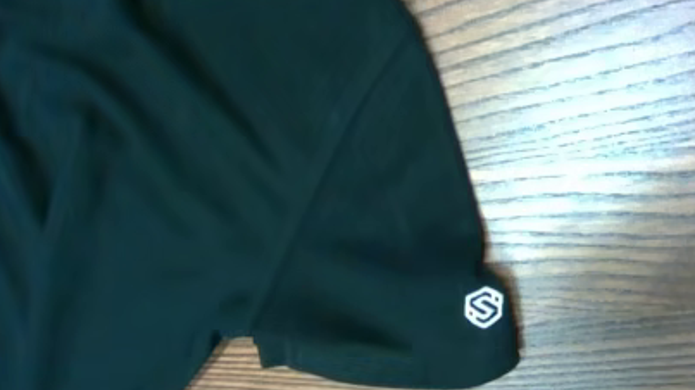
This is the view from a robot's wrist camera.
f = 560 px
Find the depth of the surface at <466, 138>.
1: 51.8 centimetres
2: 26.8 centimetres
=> 2
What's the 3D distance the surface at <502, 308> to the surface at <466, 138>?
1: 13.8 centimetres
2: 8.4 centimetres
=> 2
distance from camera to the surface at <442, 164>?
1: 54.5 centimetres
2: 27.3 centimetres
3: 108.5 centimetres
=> 2
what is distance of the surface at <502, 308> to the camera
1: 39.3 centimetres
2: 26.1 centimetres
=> 2
